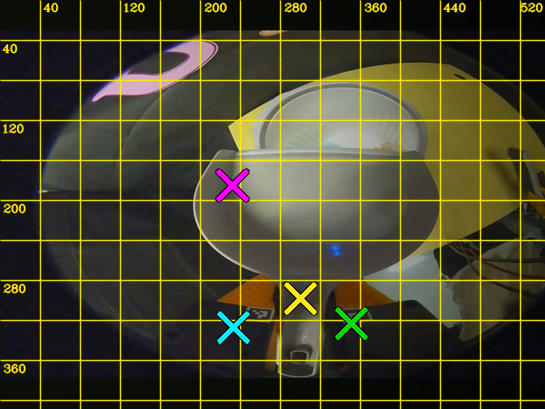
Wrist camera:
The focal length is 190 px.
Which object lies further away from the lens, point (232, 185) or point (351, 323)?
point (232, 185)

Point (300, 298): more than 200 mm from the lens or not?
no

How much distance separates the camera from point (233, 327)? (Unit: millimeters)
~61 mm

